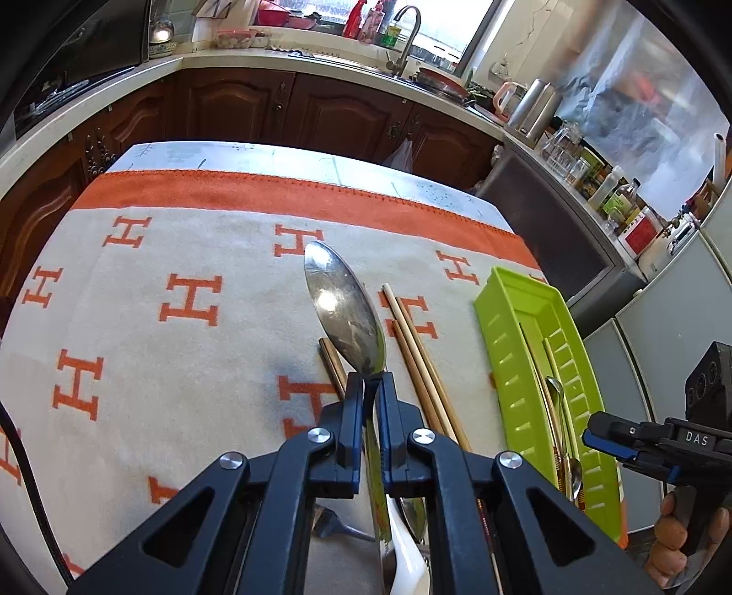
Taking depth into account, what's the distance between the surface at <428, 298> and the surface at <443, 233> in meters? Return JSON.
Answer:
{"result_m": 0.123}
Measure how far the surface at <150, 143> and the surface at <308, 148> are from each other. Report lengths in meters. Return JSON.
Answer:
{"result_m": 0.570}
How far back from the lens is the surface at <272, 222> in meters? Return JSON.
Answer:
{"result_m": 0.250}
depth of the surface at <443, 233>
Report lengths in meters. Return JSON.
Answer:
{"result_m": 0.336}
